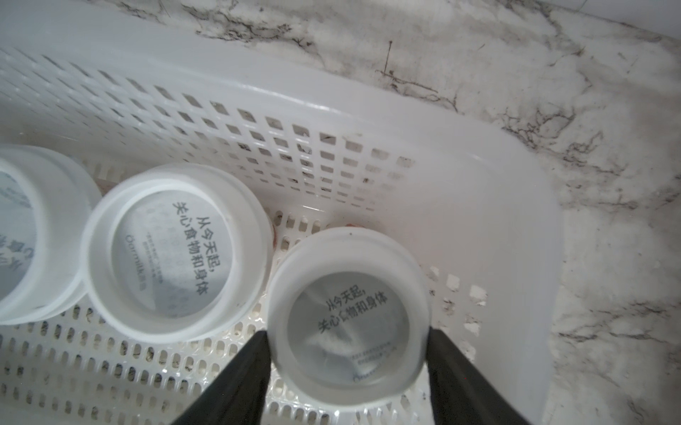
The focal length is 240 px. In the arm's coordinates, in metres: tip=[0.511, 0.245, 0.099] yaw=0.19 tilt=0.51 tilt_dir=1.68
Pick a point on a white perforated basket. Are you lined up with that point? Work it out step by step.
White perforated basket: pixel (131, 95)
Where the gripper would land: (338, 289)
Error right in the image: about -0.090 m
Error up in the image: about 0.096 m
Image right, in the arm's axes = (cos(yaw), sin(yaw)) = (cos(0.19), sin(0.19)) = (0.982, 0.189)
Image up, in the arm's axes = (-sin(yaw), cos(yaw)) = (-0.189, 0.982)
Move = error right * image right + error up * image up = -0.090 * (0.982, 0.189) + 0.096 * (-0.189, 0.982) = (-0.107, 0.077) m
Target = tip + move = (0.511, 0.245) + (-0.107, 0.077) = (0.404, 0.322) m
Length of the move = sqrt((-0.107)^2 + 0.077^2) = 0.132 m
Lined up (within 0.02 m)? 0.132 >= 0.02, so no
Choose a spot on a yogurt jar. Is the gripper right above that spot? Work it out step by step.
Yogurt jar: pixel (176, 247)
Where the gripper would land: (338, 289)
Error right in the image: about -0.068 m
Error up in the image: about 0.037 m
Image right, in the arm's axes = (cos(yaw), sin(yaw)) = (cos(0.19), sin(0.19)) = (0.982, 0.189)
Image up, in the arm's axes = (-sin(yaw), cos(yaw)) = (-0.189, 0.982)
Move = error right * image right + error up * image up = -0.068 * (0.982, 0.189) + 0.037 * (-0.189, 0.982) = (-0.074, 0.023) m
Target = tip + move = (0.511, 0.245) + (-0.074, 0.023) = (0.437, 0.268) m
Length of the move = sqrt((-0.074)^2 + 0.023^2) = 0.077 m
Lined up (within 0.02 m)? 0.077 >= 0.02, so no
